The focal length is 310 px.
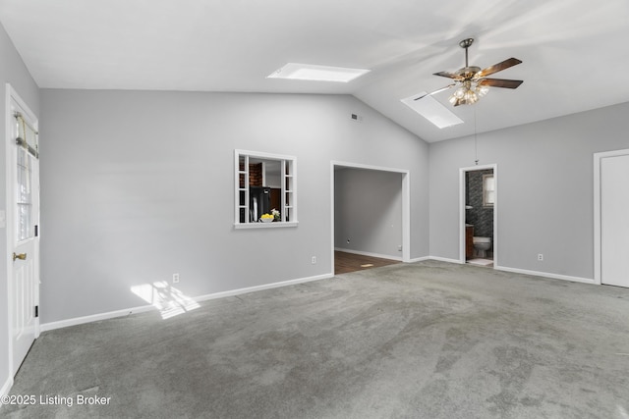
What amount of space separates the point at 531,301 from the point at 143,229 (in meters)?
4.90

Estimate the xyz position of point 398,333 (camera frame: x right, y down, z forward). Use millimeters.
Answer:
(814, 1200, 3021)

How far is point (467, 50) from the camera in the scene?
3604 millimetres

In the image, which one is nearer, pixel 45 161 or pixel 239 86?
pixel 45 161

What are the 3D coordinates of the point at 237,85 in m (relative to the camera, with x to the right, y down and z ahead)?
(-1.01, -1.62, 4.07)

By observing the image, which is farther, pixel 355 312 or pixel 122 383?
pixel 355 312

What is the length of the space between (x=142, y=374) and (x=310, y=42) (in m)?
3.18

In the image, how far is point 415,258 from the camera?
6.88 metres

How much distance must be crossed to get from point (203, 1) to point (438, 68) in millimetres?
3317

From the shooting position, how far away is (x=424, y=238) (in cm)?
710

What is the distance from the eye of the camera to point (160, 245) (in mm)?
3789

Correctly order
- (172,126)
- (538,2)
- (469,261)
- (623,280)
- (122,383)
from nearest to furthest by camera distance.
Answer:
(122,383)
(538,2)
(172,126)
(623,280)
(469,261)

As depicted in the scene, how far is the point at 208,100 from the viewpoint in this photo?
4145 mm

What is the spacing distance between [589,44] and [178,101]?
4798 millimetres

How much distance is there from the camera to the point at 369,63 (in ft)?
12.7

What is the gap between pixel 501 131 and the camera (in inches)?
235

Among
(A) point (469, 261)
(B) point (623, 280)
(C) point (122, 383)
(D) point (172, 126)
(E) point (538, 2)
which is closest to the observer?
(C) point (122, 383)

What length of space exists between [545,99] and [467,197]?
3.58 metres

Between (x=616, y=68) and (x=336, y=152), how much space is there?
3791mm

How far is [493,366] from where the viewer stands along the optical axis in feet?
7.82

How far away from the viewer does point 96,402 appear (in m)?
1.98

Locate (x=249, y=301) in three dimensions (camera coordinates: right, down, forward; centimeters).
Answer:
(-85, 120, 404)

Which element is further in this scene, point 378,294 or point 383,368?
point 378,294
